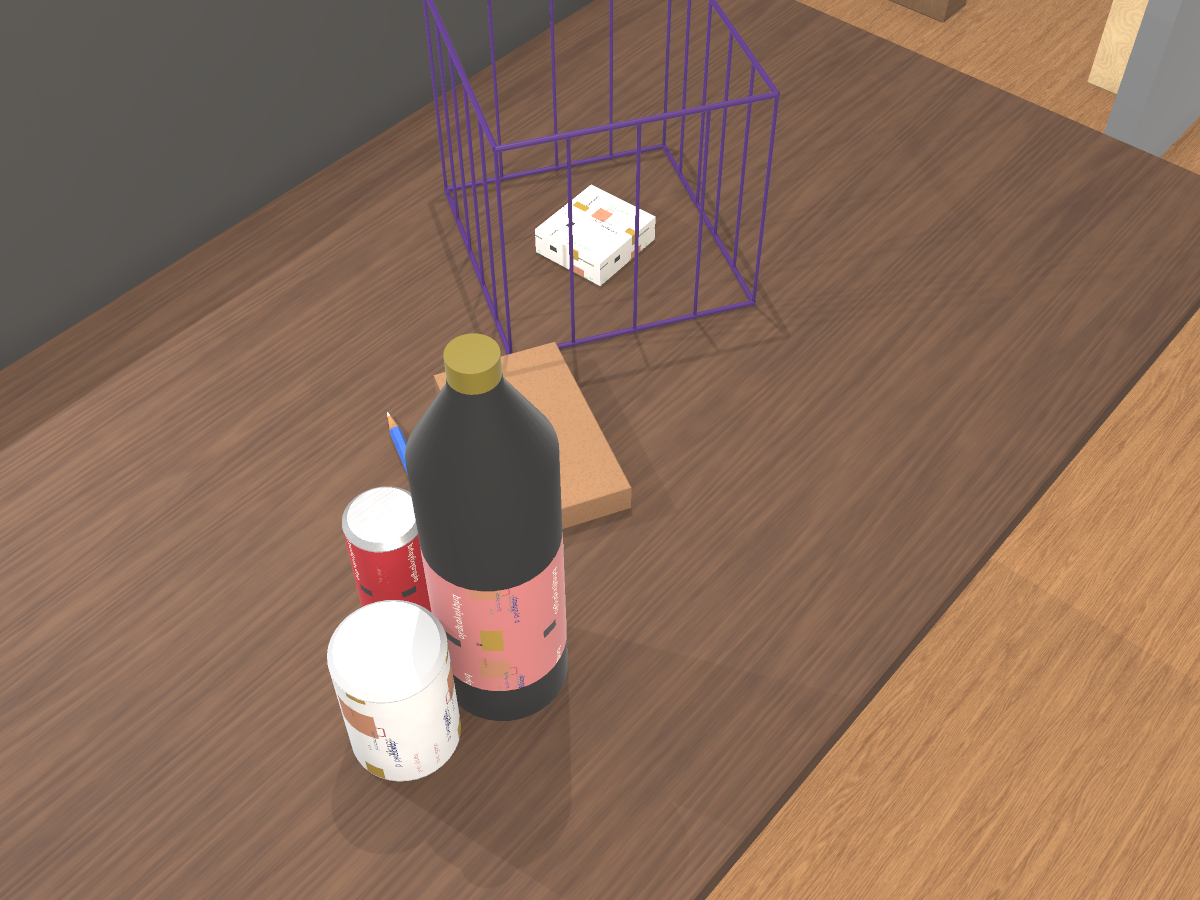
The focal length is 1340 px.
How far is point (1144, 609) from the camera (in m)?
2.080
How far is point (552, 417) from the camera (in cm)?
106.0
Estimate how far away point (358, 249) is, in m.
1.230
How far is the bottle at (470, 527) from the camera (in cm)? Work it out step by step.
Actual span ≈ 8.4 cm
Edge pixels: (417, 530), (561, 524)
Span in pixels = sqrt((561 - 417)^2 + (530 - 524)^2) = 144 px
Distance = focal length * actual span / span in pixels = 1340 * 8.4 / 144 = 78.2 cm
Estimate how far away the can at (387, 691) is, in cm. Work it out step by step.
Actual span ≈ 7.1 cm
Edge pixels: (338, 700), (453, 681)
Span in pixels = sqrt((453 - 338)^2 + (700 - 681)^2) = 117 px
Distance = focal length * actual span / span in pixels = 1340 * 7.1 / 117 = 81.3 cm
